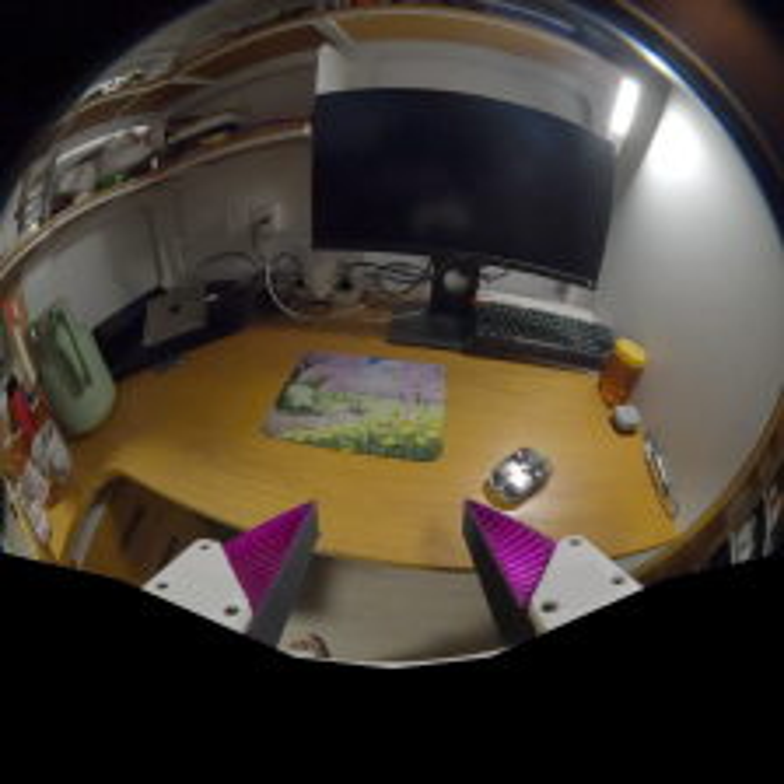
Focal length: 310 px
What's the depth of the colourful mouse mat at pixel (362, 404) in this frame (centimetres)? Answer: 47.6 centimetres.
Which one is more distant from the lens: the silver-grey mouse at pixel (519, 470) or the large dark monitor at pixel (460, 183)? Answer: The large dark monitor.
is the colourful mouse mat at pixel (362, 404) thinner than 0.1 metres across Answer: No.
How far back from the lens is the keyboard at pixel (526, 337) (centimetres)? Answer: 56.2 centimetres.
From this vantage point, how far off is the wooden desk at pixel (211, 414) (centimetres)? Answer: 44.3 centimetres.
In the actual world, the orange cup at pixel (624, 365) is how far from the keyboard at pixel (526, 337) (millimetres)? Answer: 211 millimetres.
